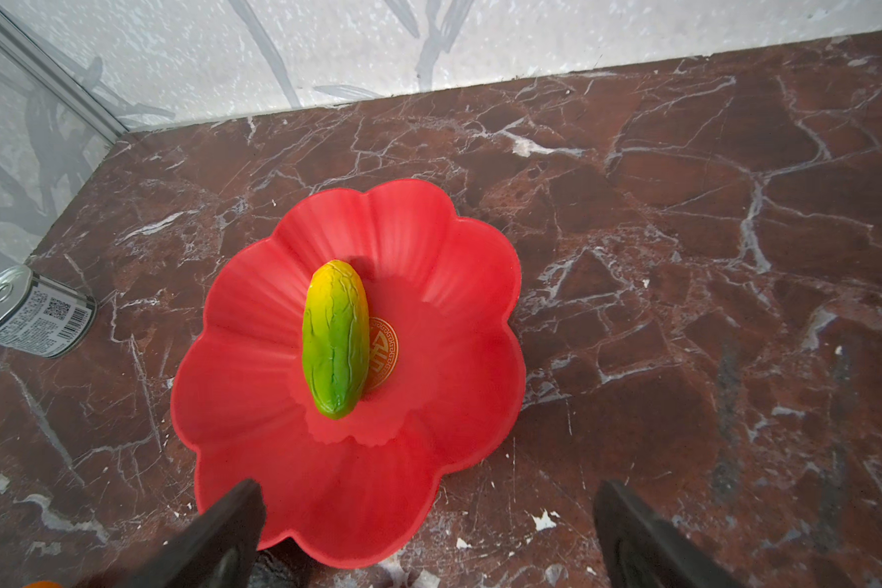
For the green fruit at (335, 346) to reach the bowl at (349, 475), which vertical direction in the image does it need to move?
down
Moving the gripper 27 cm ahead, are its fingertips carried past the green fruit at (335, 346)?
yes
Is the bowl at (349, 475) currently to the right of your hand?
no
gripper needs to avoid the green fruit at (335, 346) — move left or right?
right
